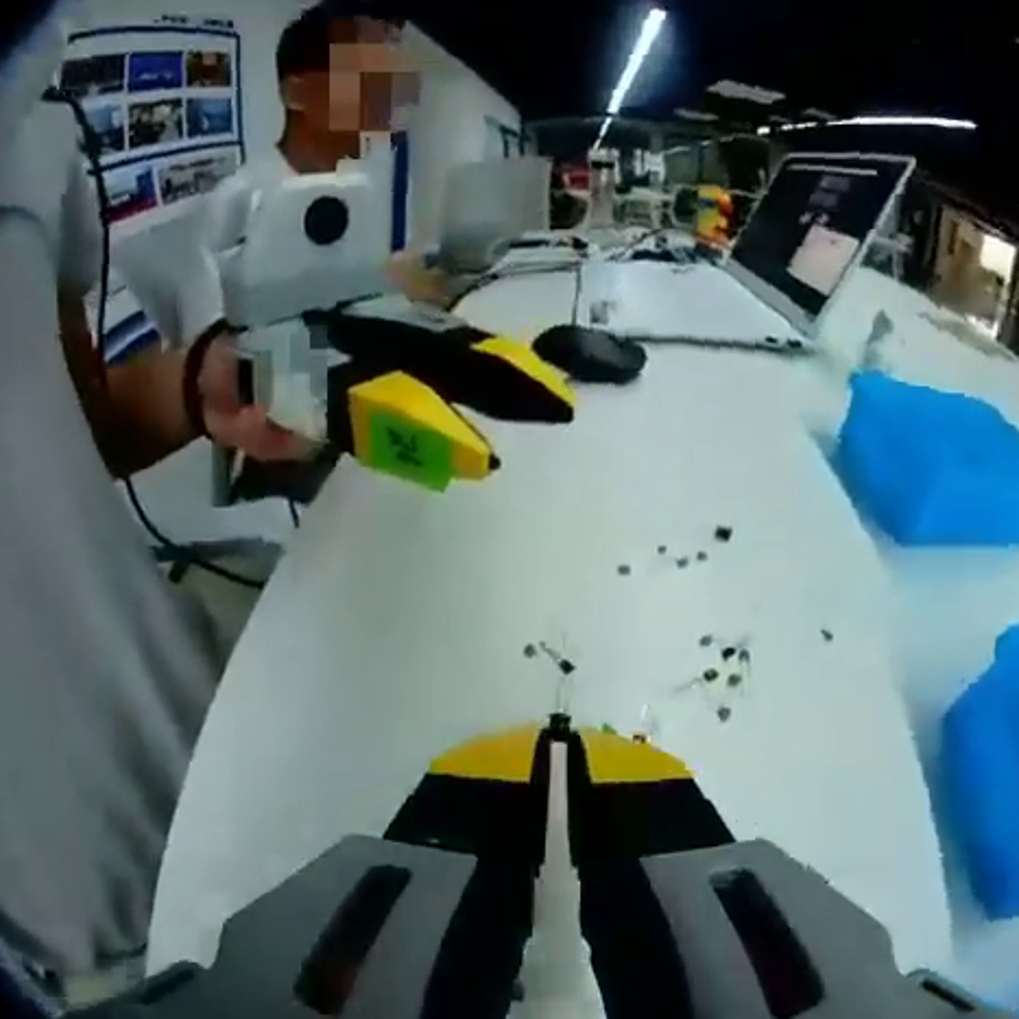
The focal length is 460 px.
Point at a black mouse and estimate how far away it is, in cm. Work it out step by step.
Pixel: (596, 356)
Endpoints: (533, 343), (642, 365)
Apparent size = sqrt((642 - 533)**2 + (365 - 343)**2) = 111 px
Physical size ~ 9.0 cm
Distance = focal length * physical size / apparent size = 460 * 9.0 / 111 = 37.3 cm
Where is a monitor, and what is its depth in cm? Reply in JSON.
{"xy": [823, 204], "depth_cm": 39.6}
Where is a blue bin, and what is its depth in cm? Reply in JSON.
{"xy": [930, 463], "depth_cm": 18.3}
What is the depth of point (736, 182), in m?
3.781
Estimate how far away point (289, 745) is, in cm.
14.3
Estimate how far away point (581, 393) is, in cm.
34.2
